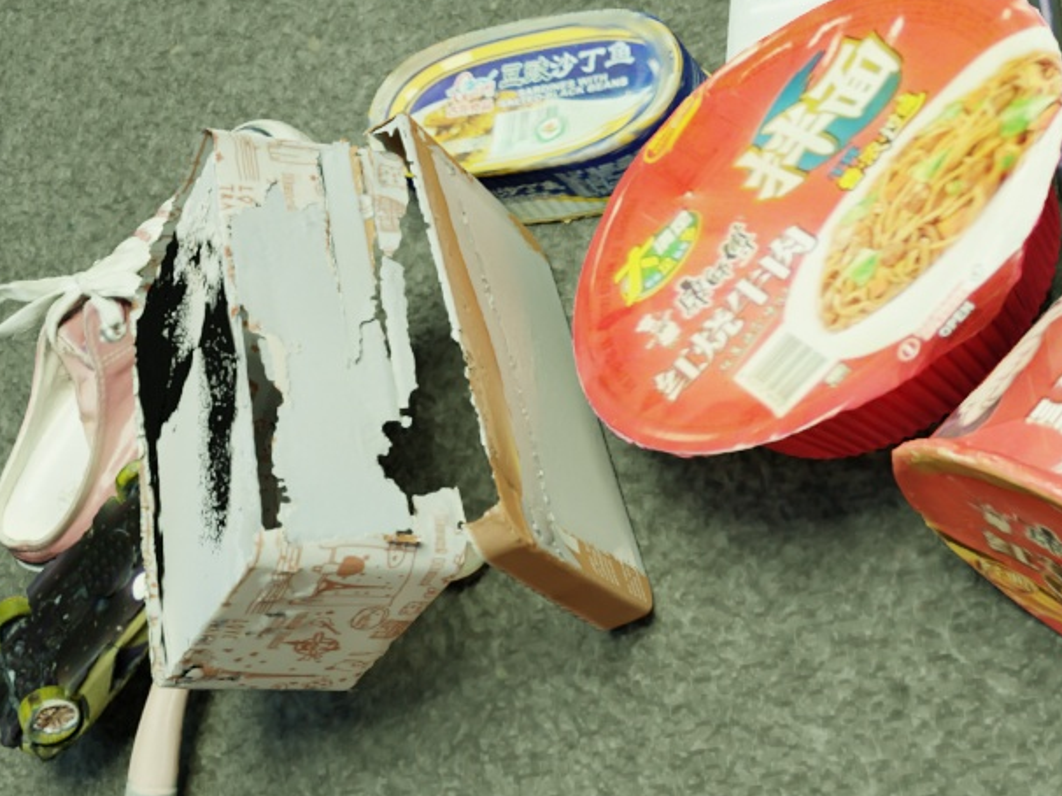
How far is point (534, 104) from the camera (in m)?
0.653
